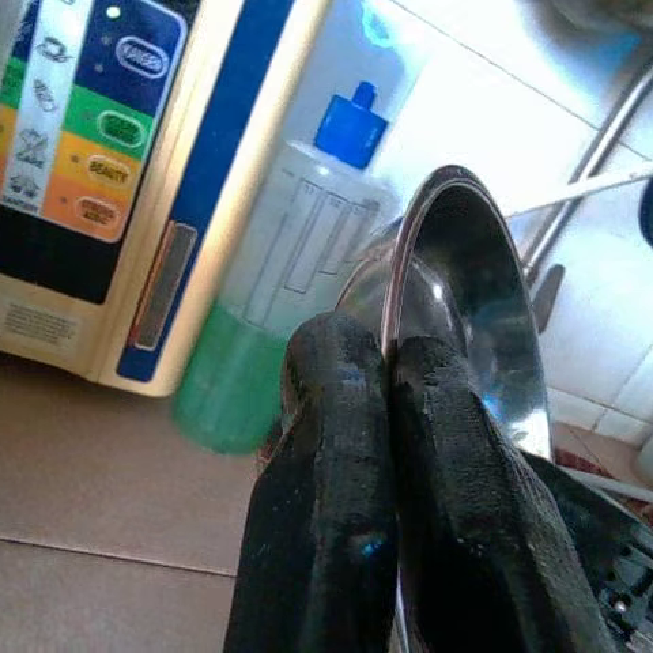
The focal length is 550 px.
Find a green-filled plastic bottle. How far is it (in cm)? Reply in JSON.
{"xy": [317, 207], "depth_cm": 25.7}
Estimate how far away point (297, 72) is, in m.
0.24
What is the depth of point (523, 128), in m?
0.46
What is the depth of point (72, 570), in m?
0.21
